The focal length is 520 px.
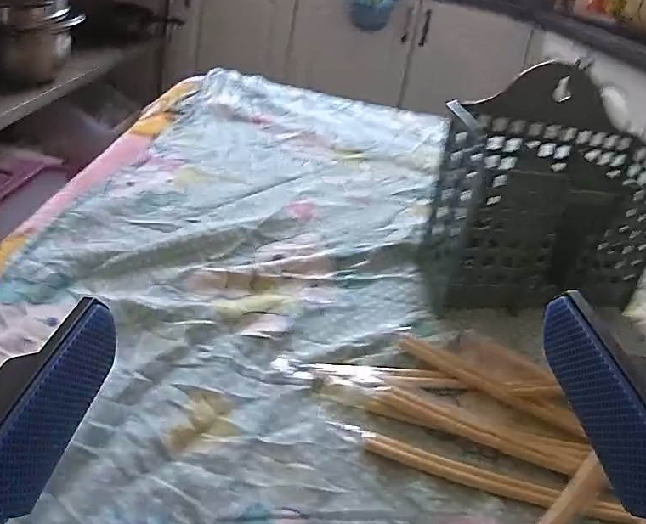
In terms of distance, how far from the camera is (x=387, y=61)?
65.73 inches

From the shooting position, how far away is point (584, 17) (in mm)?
1318

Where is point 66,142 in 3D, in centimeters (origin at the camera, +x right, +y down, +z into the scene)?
(-68.1, -29.4, 124.5)

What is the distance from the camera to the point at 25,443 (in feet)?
0.240

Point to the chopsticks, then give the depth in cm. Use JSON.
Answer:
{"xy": [483, 431], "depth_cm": 24.6}

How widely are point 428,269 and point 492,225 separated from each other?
0.068 m

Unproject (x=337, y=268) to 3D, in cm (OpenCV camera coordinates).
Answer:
(1.0, 0.5, 36.4)

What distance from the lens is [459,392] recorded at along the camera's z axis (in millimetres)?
279

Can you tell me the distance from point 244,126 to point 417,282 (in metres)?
0.299

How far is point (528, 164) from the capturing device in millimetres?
342

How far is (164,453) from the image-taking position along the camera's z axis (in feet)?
0.711

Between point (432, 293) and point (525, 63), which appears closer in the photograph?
point (432, 293)

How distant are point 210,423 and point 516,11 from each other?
175.4 cm

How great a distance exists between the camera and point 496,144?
35.3 cm

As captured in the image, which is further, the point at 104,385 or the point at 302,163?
the point at 302,163

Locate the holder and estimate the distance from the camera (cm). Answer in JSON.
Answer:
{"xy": [553, 217], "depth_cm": 31.0}

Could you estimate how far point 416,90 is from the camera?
1719 mm

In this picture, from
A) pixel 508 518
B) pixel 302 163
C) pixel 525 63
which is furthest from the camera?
pixel 525 63

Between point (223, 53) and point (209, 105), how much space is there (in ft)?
4.038
